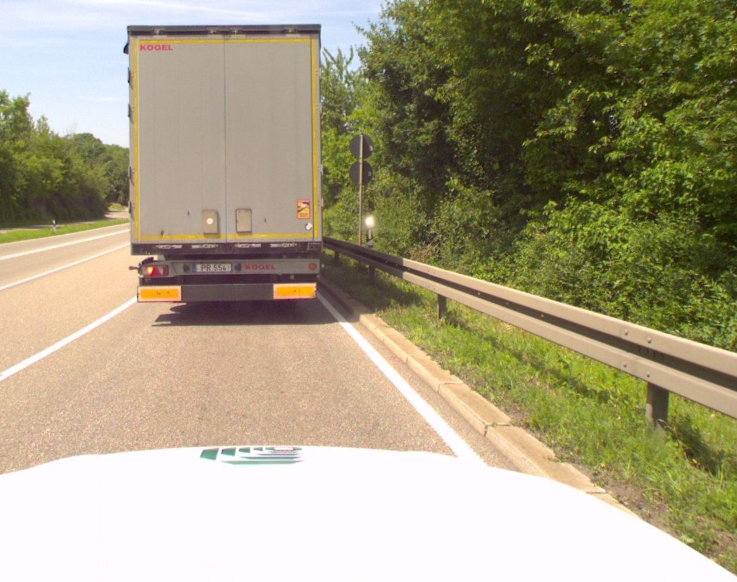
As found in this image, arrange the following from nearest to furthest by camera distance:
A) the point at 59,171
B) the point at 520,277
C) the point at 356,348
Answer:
the point at 356,348, the point at 520,277, the point at 59,171

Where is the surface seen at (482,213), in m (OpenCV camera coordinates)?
(2.36, -1.75, 14.59)

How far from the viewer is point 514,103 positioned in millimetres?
13455

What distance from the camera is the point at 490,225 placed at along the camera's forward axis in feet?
42.8

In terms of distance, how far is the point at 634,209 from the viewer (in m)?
8.56

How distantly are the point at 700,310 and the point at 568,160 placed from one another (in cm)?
632

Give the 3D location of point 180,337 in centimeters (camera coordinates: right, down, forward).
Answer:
(-232, 57, 747)

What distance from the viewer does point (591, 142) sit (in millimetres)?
10730

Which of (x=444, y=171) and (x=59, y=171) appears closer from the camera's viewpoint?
(x=444, y=171)

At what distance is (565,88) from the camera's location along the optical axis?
33.9ft

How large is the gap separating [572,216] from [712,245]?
98.5 inches

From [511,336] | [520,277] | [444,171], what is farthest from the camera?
[444,171]

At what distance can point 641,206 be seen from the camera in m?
8.44

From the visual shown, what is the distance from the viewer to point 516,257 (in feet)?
37.7

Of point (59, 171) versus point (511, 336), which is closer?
point (511, 336)

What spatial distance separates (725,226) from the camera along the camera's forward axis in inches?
290

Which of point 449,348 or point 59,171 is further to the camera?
point 59,171

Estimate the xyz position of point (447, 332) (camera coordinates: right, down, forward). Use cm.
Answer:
(77, 41, 724)

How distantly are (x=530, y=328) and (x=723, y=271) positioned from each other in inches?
114

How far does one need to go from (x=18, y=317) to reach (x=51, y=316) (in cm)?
45

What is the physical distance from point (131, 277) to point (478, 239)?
25.6 feet

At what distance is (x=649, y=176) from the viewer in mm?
8119

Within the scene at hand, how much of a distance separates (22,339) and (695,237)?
25.5 feet
